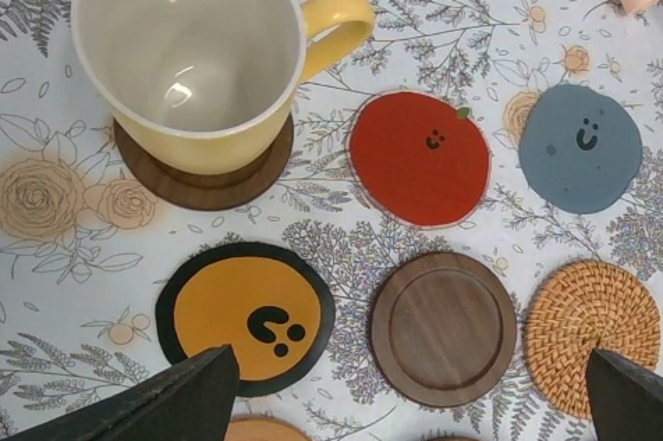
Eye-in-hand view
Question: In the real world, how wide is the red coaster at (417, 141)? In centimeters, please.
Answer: ~8.6 centimeters.

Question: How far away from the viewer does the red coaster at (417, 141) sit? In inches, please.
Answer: ~13.8 inches.

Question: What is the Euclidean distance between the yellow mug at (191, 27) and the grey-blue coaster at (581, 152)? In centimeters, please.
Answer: ~24.0 centimeters.

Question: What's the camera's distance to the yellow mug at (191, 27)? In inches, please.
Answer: ~11.2 inches.

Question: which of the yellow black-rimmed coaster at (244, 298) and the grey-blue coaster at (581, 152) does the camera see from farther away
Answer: The grey-blue coaster.

